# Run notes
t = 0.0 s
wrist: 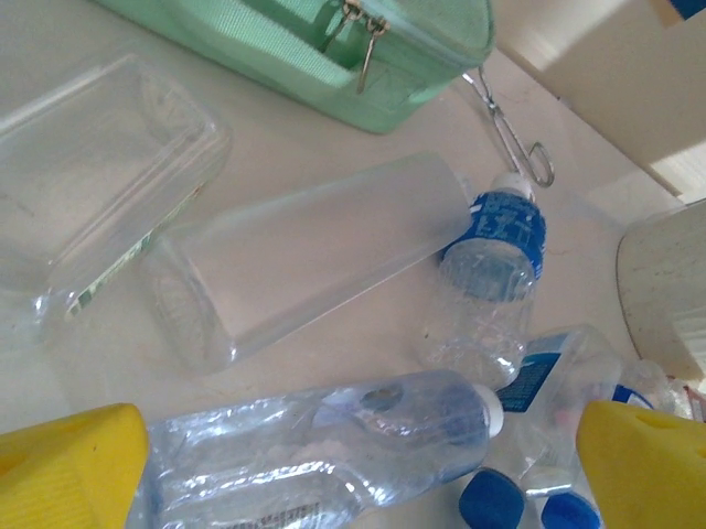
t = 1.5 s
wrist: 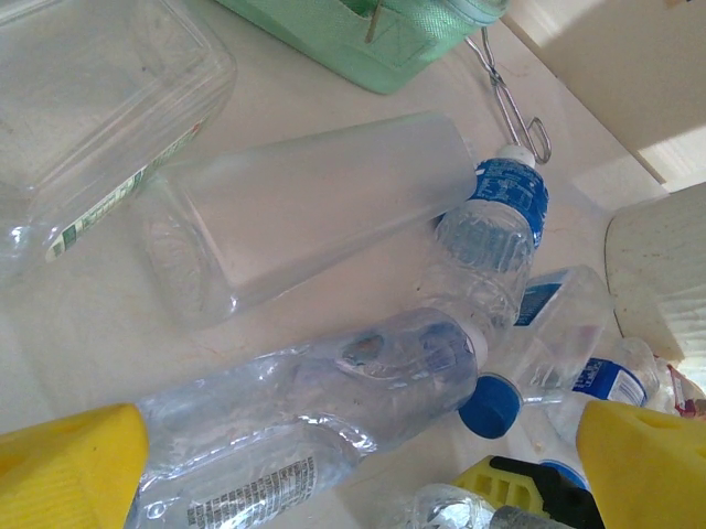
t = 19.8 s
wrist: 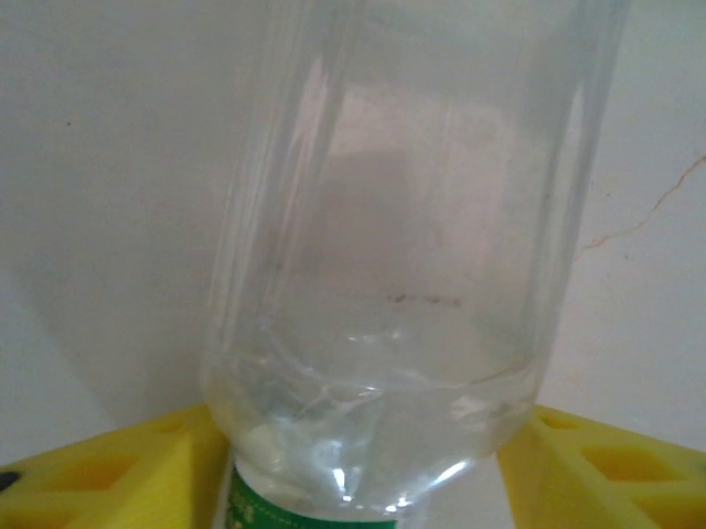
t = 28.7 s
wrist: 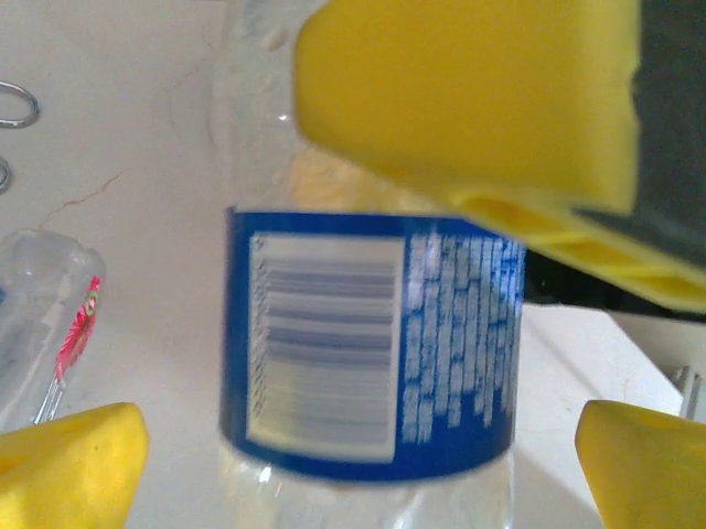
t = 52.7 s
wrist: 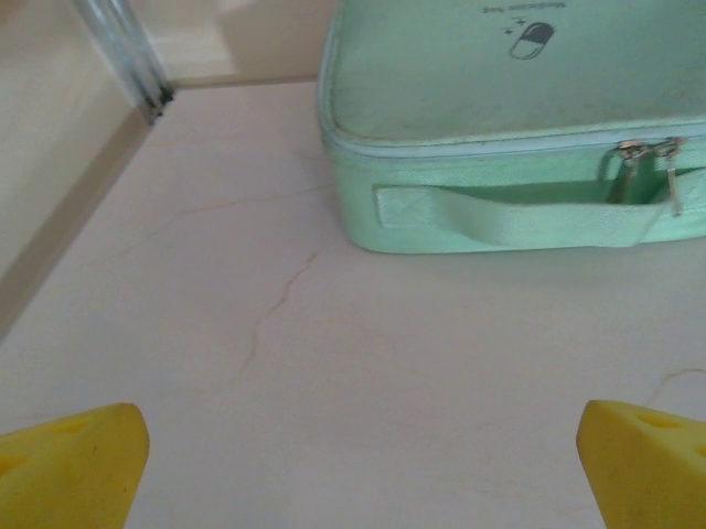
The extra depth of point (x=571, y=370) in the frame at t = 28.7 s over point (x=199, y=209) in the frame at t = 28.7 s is 4.0in.
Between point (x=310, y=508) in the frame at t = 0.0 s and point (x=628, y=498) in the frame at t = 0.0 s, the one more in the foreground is point (x=628, y=498) in the frame at t = 0.0 s.
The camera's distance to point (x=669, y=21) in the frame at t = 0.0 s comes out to 18.6in.
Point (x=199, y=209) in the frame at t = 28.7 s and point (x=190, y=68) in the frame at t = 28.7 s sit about 6.9in from each other.
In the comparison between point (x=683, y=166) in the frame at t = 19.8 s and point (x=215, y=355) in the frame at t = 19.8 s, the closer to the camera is point (x=215, y=355) in the frame at t = 19.8 s.
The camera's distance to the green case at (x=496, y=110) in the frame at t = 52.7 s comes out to 8.5in.
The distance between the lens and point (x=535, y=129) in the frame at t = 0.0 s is 18.3in.
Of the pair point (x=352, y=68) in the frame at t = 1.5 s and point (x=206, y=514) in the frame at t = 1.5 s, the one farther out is point (x=352, y=68) in the frame at t = 1.5 s.
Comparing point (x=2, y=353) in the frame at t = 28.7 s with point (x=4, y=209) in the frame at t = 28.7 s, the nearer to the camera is point (x=2, y=353) in the frame at t = 28.7 s.
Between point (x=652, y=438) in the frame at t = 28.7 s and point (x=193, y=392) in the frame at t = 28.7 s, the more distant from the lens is point (x=193, y=392) in the frame at t = 28.7 s.
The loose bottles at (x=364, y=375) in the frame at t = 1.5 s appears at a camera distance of 6.9in.
